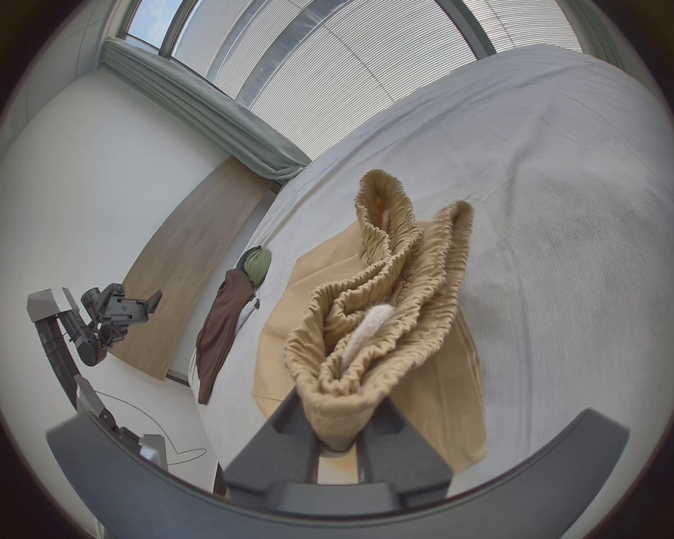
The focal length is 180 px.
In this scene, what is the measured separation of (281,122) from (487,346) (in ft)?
4.828

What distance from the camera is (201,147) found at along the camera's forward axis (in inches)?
38.11

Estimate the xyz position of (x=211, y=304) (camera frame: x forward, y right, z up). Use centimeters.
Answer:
(85.8, -67.8, -18.6)

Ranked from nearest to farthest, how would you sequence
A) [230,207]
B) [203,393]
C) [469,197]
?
[469,197] → [203,393] → [230,207]

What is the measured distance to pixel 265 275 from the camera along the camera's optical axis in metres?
0.502

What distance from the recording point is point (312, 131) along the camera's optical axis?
3.407ft

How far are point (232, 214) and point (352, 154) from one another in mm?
890

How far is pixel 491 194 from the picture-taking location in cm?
14.1

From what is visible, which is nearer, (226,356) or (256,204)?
(226,356)

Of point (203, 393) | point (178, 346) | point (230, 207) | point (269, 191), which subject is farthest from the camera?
point (269, 191)

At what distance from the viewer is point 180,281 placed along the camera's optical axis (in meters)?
0.757

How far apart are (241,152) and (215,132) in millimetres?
263

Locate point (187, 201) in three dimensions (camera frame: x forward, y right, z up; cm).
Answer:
(85.5, -89.1, 41.0)

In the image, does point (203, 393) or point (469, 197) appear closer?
point (469, 197)

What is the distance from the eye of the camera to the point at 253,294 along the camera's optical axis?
0.465 meters

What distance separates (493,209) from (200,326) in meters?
1.139

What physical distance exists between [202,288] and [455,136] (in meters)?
1.140

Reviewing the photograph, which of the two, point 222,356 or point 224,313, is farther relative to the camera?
point 224,313

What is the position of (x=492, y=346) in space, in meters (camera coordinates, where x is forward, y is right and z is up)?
(0.093, 0.106, -0.052)

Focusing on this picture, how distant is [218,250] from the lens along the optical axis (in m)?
0.938

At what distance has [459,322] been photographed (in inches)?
4.50

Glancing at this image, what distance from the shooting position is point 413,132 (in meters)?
0.338

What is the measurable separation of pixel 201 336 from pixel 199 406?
0.743 feet
